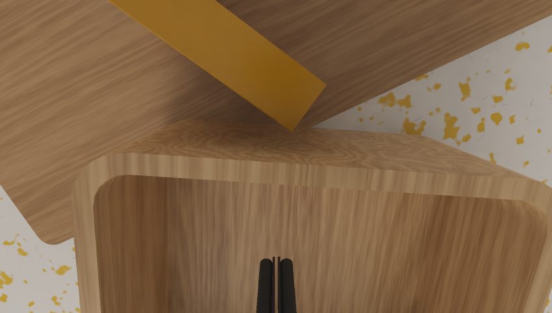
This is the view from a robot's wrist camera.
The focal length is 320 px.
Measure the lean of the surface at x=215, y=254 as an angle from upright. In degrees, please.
90°

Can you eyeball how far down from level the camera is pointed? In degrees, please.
76°

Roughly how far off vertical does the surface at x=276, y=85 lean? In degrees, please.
90°

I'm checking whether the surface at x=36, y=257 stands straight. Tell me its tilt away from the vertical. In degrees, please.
90°

